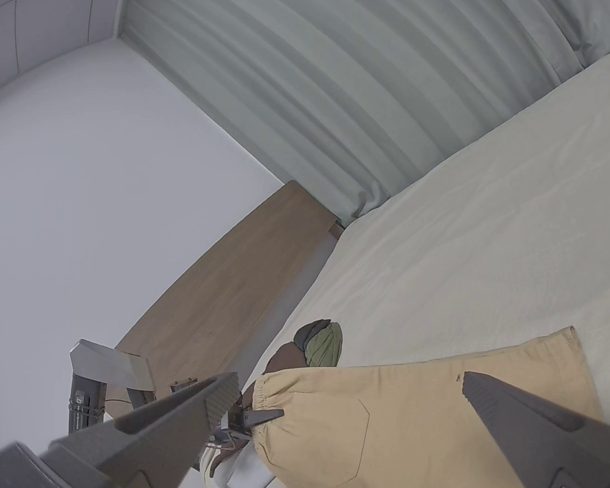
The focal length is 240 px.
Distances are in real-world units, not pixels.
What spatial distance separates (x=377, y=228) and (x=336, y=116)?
624 mm

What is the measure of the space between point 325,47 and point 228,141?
858 millimetres

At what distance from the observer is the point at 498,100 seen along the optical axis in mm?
703

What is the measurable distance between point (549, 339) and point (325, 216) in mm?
1401

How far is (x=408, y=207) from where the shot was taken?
2.975 ft

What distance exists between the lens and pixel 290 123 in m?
1.297

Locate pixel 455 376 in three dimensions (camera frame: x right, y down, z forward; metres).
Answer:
(0.169, 0.154, 0.222)

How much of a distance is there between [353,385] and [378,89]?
3.760 feet

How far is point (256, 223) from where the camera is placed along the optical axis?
130.2cm

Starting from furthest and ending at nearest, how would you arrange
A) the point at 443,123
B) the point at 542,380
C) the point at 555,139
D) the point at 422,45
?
the point at 443,123
the point at 422,45
the point at 555,139
the point at 542,380

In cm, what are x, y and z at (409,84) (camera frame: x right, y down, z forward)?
(41.9, -69.2, 87.0)

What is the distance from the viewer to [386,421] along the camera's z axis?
0.254 meters

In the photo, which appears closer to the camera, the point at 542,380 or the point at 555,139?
the point at 542,380

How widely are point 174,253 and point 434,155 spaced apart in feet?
4.312

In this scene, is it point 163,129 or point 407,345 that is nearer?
point 407,345

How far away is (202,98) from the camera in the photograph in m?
1.420

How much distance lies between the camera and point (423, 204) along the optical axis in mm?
800

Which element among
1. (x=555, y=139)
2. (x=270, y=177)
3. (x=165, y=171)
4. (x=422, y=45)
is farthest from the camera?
(x=270, y=177)

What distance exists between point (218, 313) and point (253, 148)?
1014mm

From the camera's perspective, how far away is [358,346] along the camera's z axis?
19.57 inches

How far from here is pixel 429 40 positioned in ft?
2.317

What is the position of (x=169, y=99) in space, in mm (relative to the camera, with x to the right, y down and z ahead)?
(-951, -964, 1443)
